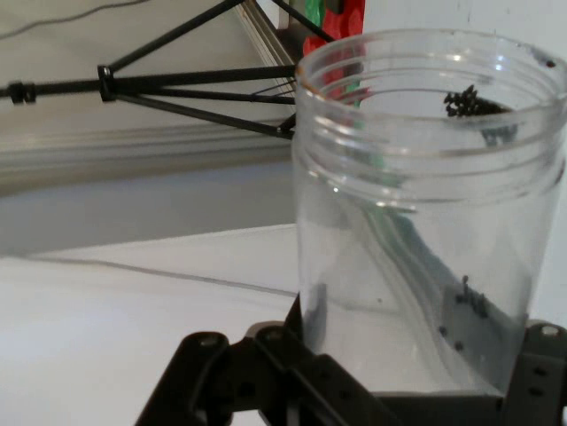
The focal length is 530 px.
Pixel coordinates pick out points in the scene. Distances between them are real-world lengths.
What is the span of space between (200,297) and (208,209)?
24.6cm

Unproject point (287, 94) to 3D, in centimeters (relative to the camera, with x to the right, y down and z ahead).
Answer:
(1.0, -30.4, 136.7)

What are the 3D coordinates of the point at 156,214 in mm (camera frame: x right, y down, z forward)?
(-246, 2, 1037)

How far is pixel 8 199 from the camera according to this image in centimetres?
108.6

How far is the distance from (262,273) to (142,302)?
7.80 inches

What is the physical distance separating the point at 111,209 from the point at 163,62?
2.932 feet

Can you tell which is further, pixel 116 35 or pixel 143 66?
pixel 116 35

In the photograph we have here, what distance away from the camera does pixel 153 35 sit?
2.004 metres

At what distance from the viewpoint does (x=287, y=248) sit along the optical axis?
0.954 meters

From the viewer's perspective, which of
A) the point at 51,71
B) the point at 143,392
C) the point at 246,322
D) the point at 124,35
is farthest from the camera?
the point at 124,35

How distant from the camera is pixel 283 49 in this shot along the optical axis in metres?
1.661

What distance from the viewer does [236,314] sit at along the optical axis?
826 millimetres

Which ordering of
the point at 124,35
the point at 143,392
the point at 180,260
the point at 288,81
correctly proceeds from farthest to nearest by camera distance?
the point at 124,35 > the point at 288,81 > the point at 180,260 > the point at 143,392

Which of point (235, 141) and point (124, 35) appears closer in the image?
point (235, 141)

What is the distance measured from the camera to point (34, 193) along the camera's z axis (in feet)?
3.616

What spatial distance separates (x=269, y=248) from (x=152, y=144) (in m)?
0.375

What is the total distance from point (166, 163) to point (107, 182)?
5.04 inches

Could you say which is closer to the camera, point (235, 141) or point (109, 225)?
point (109, 225)

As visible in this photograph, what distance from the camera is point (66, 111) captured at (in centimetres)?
141.9

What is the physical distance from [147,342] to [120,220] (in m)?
0.316

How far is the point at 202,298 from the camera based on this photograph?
2.792 feet

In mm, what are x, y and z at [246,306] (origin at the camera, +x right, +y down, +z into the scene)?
(-58, 146, 840)

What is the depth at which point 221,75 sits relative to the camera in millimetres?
951
